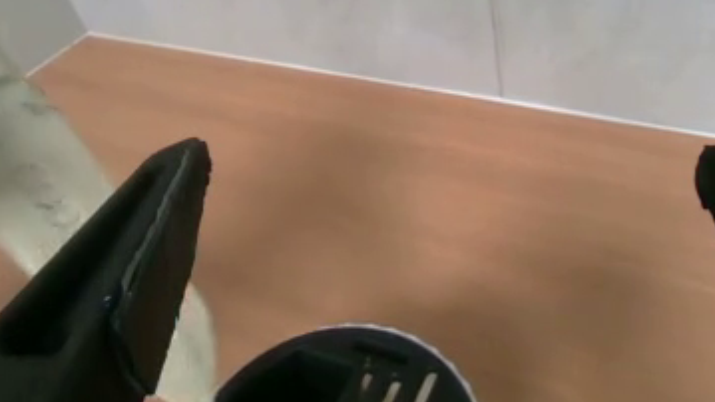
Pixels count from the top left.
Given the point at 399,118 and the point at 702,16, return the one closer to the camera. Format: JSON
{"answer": "point at 702,16"}
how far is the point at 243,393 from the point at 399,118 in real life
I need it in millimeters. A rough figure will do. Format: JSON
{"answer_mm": 519}
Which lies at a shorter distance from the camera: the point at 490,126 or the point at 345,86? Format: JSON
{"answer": "point at 490,126"}
